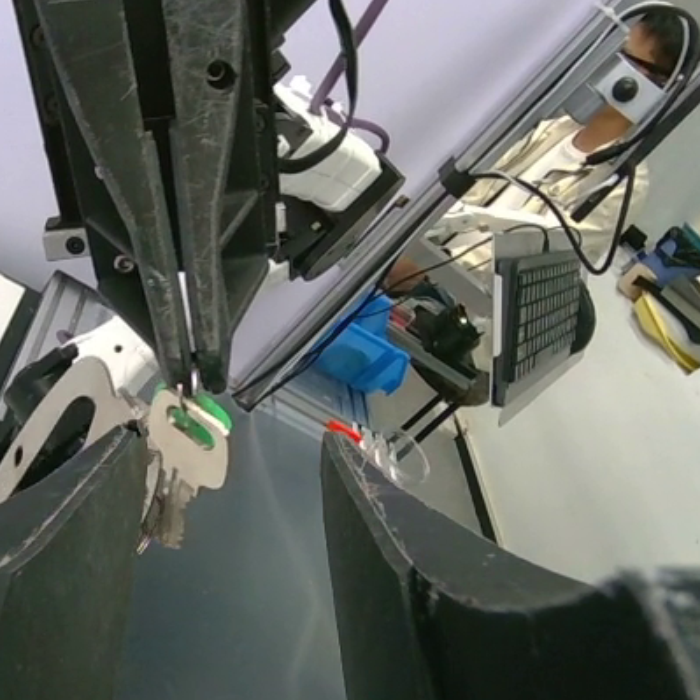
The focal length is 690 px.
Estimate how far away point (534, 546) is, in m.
2.533
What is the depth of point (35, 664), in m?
0.080
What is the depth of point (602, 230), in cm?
60.4
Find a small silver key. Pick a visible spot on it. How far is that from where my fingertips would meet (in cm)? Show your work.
Where the fingertips would meet: pixel (229, 442), depth: about 14.9 cm
Small silver key: pixel (192, 467), depth: about 15.6 cm
Forward = object depth - fingertip depth = 15.6 - 14.9 = 0.7 cm
Right of the fingertips: about -0.9 cm
Down from the fingertips: about 0.7 cm
Distance = sqrt(forward^2 + right^2 + down^2) = sqrt(0.7^2 + (-0.9)^2 + 0.7^2) = 1.3 cm
